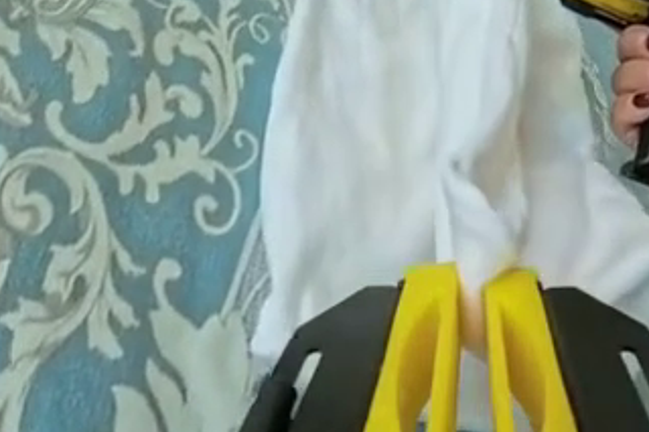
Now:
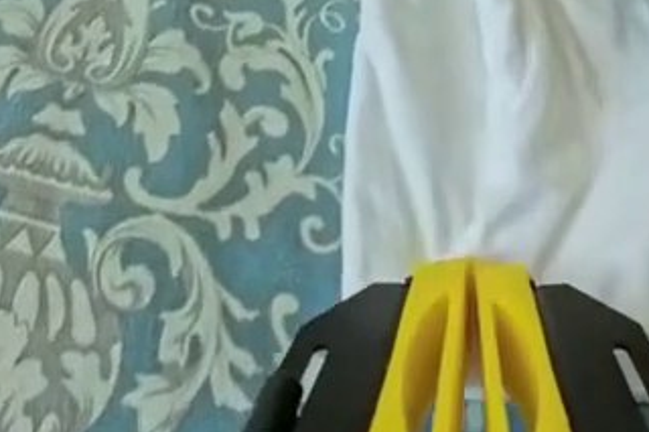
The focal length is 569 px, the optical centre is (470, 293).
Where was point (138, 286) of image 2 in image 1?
[37, 213]
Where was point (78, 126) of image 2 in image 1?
[15, 46]
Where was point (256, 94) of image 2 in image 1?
[180, 74]
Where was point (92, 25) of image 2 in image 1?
out of view
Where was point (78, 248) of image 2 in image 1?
out of view
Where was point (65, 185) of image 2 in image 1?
out of view
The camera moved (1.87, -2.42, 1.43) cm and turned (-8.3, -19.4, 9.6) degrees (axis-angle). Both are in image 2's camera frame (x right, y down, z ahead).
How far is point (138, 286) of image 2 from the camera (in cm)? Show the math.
Same point in image 1: (37, 213)
Lens distortion: too large to triangulate
Depth ≈ 14.0 cm
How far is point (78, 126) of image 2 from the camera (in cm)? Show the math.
Same point in image 1: (15, 46)
Lens distortion: too large to triangulate
Depth ≈ 14.2 cm
